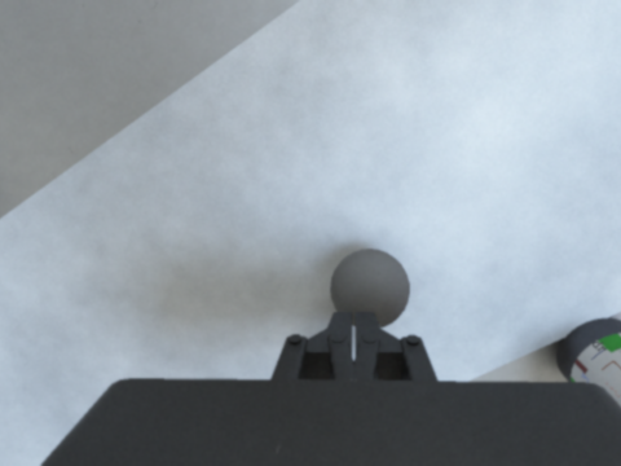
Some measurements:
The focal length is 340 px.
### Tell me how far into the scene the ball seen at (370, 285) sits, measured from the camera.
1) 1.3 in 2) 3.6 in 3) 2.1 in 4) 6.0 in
4

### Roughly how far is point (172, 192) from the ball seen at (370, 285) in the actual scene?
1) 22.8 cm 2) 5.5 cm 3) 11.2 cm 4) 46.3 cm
3

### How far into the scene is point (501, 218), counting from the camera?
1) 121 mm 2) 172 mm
2

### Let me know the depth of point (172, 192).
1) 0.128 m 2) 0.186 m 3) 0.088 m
2

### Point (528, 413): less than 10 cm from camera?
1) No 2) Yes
2

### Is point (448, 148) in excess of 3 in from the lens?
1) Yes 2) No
1

